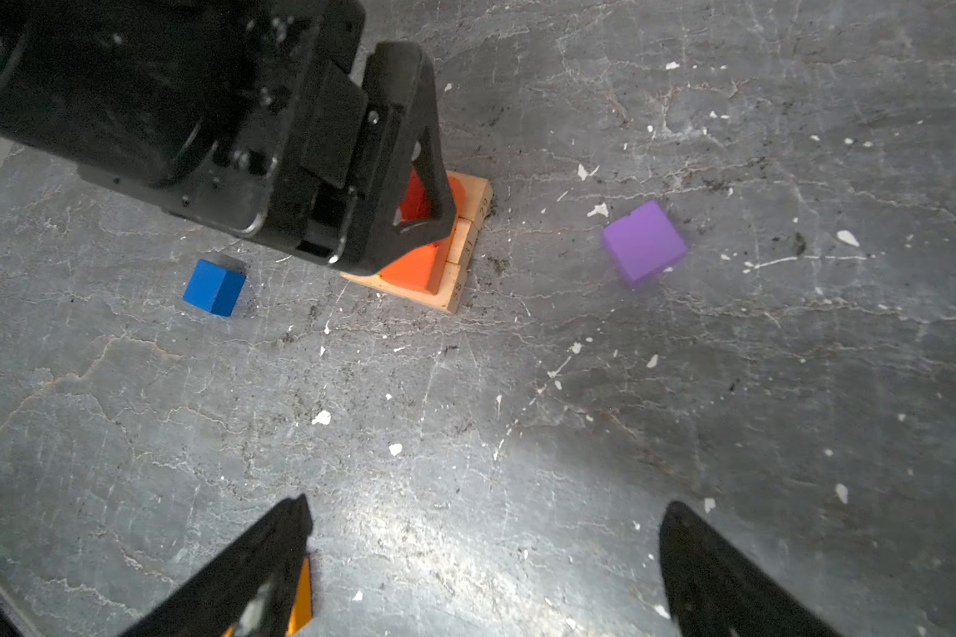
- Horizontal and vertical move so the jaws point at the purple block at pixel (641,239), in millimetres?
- 79 millimeters right, 32 millimeters up
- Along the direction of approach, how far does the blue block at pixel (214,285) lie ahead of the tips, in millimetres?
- ~170 millimeters
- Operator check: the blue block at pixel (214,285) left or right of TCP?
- Left
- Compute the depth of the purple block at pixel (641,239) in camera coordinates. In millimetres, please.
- ~181 millimeters
